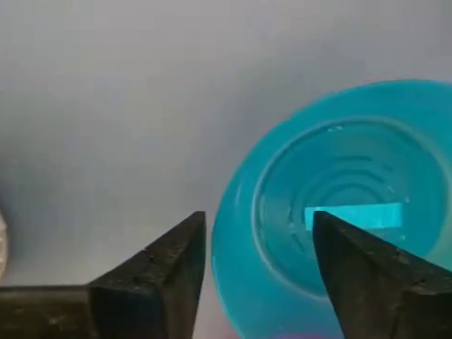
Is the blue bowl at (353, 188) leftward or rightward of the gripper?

Right.

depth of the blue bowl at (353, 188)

12.8 cm.

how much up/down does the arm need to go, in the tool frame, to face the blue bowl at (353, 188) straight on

Up by 0.5 cm.

